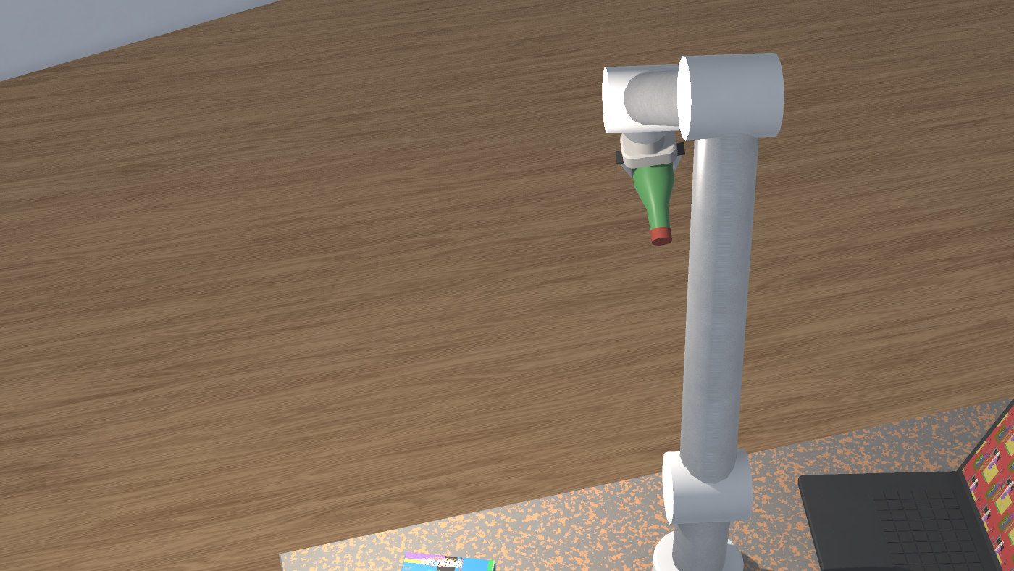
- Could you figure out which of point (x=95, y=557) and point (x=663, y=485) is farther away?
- It's point (x=95, y=557).
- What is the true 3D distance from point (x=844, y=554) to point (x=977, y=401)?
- Around 5.1 ft, point to point.
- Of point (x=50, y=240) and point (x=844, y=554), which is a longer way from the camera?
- Point (x=50, y=240) is farther.
